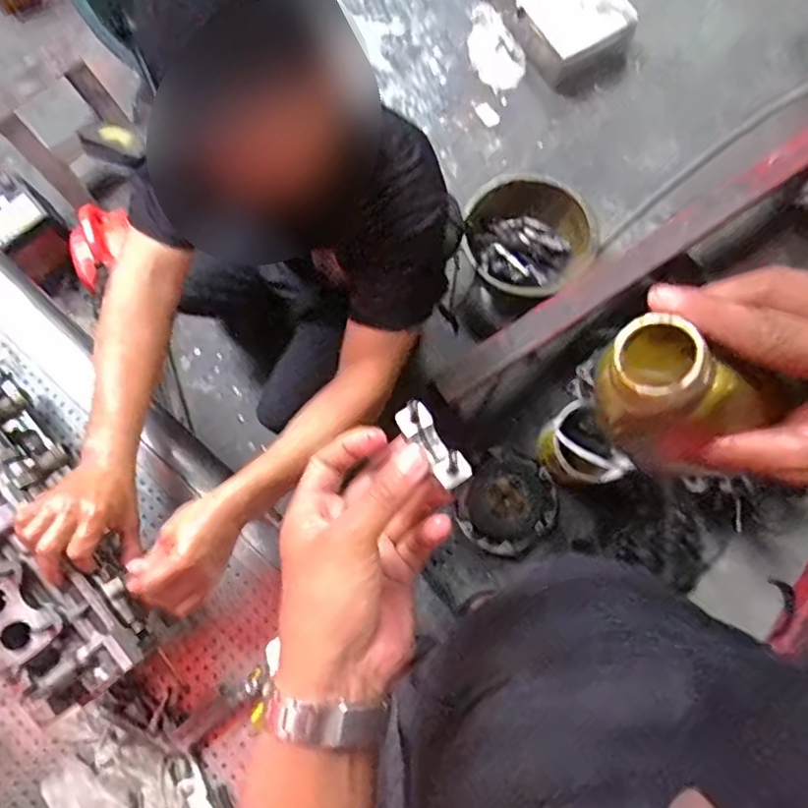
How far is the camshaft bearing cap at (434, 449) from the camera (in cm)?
31.5
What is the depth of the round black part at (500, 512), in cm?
145.0
